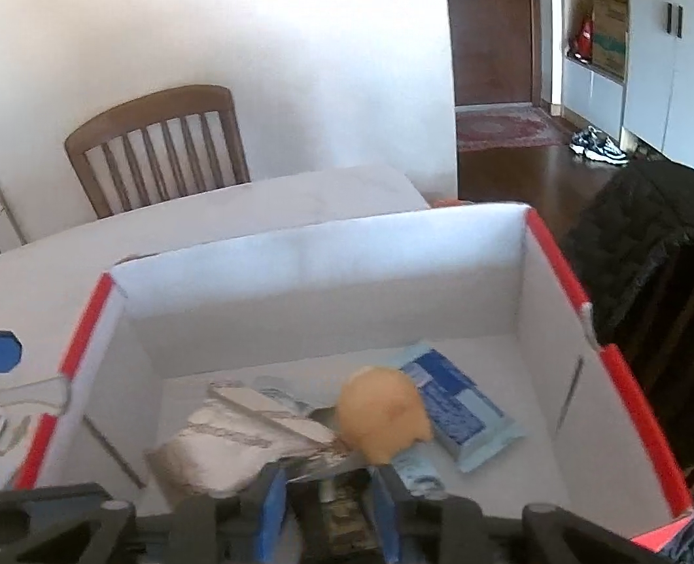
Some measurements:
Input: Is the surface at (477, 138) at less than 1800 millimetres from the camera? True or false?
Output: false
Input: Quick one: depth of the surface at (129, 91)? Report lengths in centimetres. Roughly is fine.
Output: Close to 108 centimetres.
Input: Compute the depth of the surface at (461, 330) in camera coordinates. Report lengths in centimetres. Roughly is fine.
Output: I'd say 34 centimetres.
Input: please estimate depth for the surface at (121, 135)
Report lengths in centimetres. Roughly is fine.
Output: It's roughly 109 centimetres from the lens.
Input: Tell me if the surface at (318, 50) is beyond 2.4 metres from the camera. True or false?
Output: false
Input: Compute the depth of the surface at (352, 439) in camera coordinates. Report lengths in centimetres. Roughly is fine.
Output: I'd say 24 centimetres.
